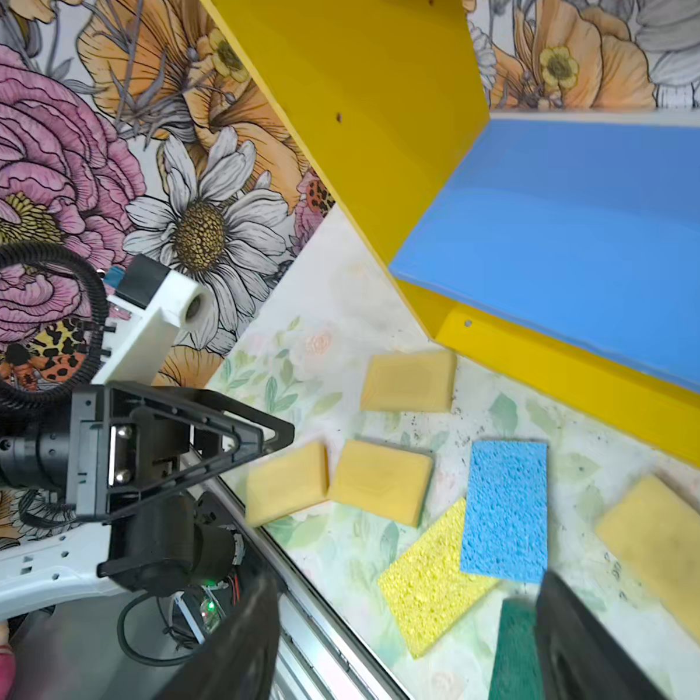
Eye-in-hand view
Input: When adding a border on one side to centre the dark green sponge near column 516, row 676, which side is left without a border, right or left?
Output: Left
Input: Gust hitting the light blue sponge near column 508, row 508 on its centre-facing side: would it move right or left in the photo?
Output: Right
